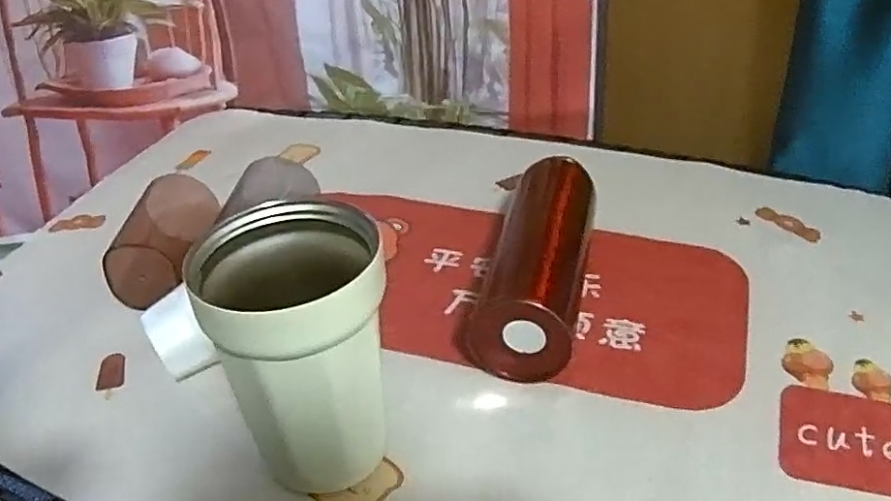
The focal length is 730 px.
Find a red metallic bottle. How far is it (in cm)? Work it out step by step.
Location: (537, 276)
Opposite edges: (489, 254), (582, 282)
Size in pixels = sqrt((582 - 489)^2 + (282 - 254)^2) = 97 px
Actual size ≈ 6.2 cm
Depth = focal length * actual size / size in pixels = 730 * 6.2 / 97 = 46.7 cm
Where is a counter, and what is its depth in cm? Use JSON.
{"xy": [591, 475], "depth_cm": 38.2}
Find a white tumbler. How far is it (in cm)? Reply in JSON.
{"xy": [300, 349], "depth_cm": 29.9}
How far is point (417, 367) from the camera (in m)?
0.448
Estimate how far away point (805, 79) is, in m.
0.560
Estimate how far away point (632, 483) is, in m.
0.376
